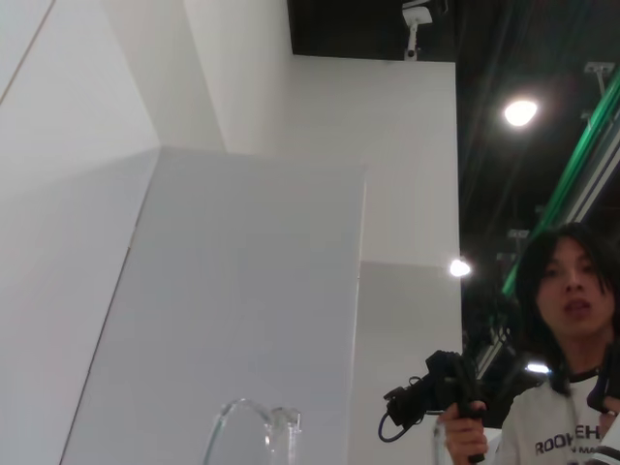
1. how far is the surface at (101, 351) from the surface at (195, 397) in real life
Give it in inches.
About 6.6 inches.
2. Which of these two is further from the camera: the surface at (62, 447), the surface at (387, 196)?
The surface at (387, 196).
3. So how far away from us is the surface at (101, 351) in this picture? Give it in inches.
About 35.6 inches.
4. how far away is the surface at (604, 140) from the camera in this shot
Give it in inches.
About 124.9 inches.
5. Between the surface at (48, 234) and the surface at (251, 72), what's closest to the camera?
The surface at (48, 234).
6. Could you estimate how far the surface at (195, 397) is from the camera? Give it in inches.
About 34.0 inches.
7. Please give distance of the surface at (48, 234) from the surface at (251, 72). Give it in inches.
About 50.2 inches.
